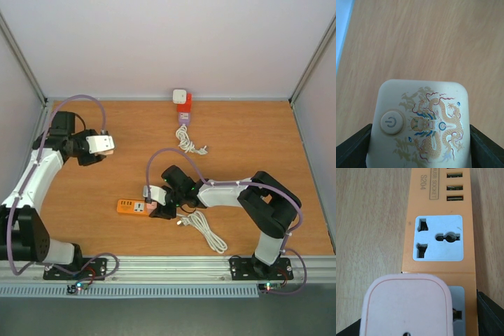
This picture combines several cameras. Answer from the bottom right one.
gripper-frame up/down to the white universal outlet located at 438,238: Up 0.038 metres.
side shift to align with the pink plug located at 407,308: Left 0.009 metres.
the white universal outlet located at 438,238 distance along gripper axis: 0.020 metres.
